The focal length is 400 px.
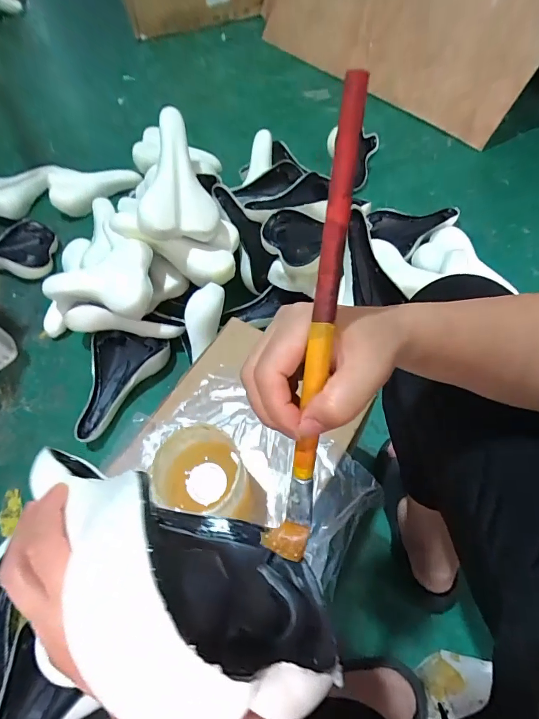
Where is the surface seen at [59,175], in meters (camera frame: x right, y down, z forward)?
(-0.566, -0.497, 1.068)

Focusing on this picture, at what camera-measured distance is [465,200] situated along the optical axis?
1.100 metres

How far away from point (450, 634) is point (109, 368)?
762mm

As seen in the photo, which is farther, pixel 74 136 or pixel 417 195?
pixel 74 136

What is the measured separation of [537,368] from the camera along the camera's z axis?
29.3 centimetres

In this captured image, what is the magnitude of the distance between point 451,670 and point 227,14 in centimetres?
197.6

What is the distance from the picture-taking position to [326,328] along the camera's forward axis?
22.0 centimetres

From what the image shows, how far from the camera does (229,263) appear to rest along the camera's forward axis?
2.727 ft

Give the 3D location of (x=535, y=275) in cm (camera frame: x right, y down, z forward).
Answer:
(63.1, -19.8, 93.9)

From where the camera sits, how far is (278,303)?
2.972 feet

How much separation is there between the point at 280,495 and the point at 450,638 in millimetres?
374

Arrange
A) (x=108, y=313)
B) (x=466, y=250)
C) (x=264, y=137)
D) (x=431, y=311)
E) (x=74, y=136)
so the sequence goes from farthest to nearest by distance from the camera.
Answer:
(x=74, y=136)
(x=264, y=137)
(x=466, y=250)
(x=108, y=313)
(x=431, y=311)

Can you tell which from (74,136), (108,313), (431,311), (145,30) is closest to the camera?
(431,311)

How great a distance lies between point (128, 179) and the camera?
1137 mm

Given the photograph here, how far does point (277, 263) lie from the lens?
835 millimetres

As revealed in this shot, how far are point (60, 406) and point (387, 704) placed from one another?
734 mm

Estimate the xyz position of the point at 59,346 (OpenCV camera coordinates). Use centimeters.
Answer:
(-46.5, -2.8, 87.6)

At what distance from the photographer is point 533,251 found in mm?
1000

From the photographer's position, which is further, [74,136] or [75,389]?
[74,136]

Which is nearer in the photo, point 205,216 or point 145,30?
point 205,216

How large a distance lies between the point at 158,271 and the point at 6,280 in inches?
17.59

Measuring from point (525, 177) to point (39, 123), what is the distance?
155.1 centimetres

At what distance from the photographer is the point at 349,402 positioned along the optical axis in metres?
0.219
